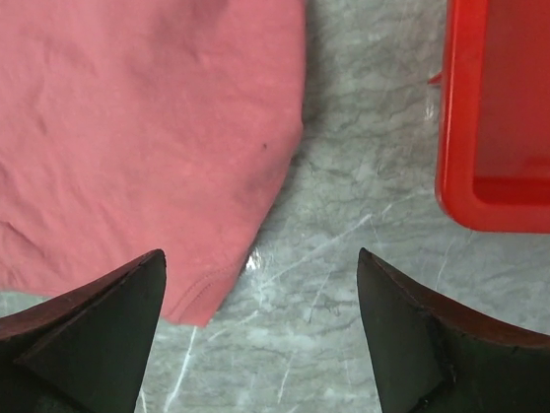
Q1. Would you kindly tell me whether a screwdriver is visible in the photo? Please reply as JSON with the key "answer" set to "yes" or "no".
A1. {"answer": "no"}

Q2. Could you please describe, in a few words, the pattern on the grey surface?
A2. Marble-like with pale veins

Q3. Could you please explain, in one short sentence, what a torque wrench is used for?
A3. A torque wrench is used to tighten a fastener to a set torque.

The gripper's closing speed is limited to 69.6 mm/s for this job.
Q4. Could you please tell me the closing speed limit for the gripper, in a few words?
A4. 69.6 mm/s

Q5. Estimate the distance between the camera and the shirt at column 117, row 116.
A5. About 26.6 centimetres

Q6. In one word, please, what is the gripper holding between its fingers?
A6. Nothing

